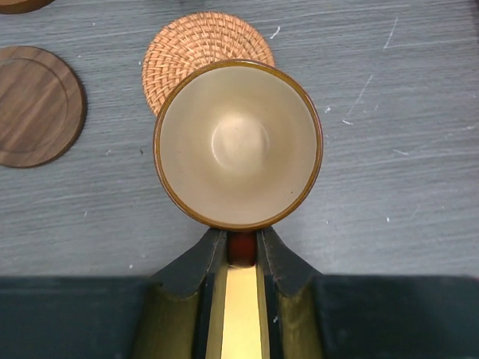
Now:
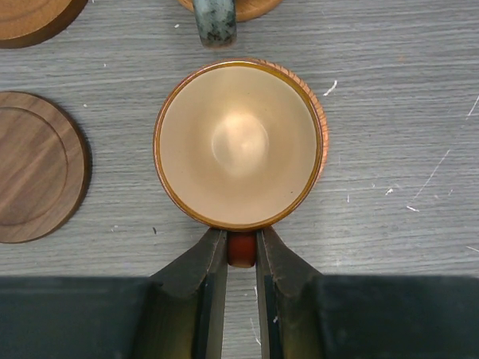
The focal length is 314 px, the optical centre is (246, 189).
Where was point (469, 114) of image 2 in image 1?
[385, 47]
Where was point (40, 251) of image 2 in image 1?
[48, 174]
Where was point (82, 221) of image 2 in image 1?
[81, 148]
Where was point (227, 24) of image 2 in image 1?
out of view
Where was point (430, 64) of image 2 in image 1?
[351, 10]
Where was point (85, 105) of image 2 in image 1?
[79, 56]
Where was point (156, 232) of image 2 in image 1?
[143, 153]
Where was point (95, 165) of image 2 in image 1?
[89, 103]
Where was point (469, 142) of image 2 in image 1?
[387, 69]
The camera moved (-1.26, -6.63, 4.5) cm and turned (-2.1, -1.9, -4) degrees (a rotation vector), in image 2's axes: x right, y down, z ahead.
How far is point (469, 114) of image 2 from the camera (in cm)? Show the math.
In image 1: (385, 47)
Lens distortion: small
Without the rotation = (385, 47) rotated by (2.1, 1.9, 4) degrees = (411, 41)
Disparity in y = 41 - 114 = -73 px
Pixels from centre = 41 - 189 = -148 px
Depth = (focal length · move down - pixels from centre · move ahead) / disparity = (314 · (-6.63) - (-148) · 4.5) / (-73) = (-2081.82 - (-666)) / (-73) = -1415.82 / (-73) = 19.4 cm
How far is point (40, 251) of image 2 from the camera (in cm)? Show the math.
In image 1: (48, 174)
Lens distortion: small
Without the rotation = (48, 174) rotated by (2.1, 1.9, 4) degrees = (64, 150)
Disparity in y = 150 - 251 = -101 px
Pixels from centre = 150 - 189 = -39 px
Depth = (focal length · move down - pixels from centre · move ahead) / disparity = (314 · (-6.63) - (-39) · 4.5) / (-101) = (-2081.82 - (-175.5)) / (-101) = -1906.32 / (-101) = 18.9 cm
